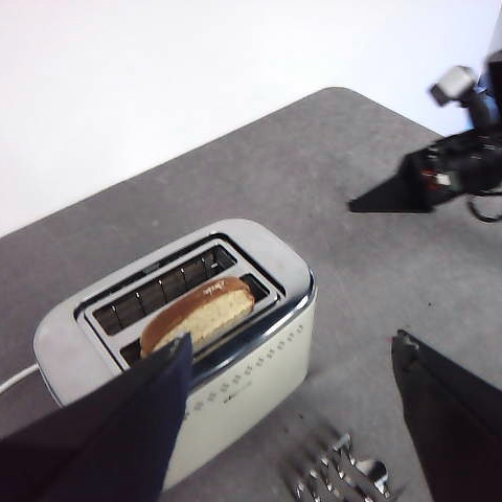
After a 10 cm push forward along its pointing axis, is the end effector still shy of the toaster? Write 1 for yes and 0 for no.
1
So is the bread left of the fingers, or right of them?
Left.
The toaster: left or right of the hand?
Left.
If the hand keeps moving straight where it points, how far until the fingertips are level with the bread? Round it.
24 cm.
